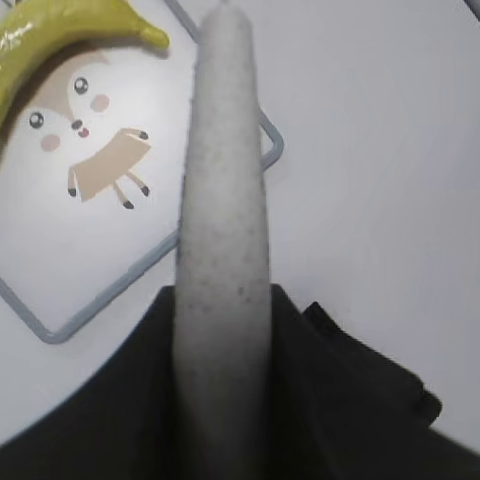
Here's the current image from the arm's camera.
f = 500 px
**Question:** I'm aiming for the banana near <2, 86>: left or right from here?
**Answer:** left

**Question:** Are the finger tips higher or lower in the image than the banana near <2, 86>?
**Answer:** lower

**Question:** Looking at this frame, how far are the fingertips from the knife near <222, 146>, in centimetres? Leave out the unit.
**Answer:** 4.7

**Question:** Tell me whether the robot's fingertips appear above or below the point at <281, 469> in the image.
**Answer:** above

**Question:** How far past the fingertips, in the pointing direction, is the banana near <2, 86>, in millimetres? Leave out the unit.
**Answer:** 221

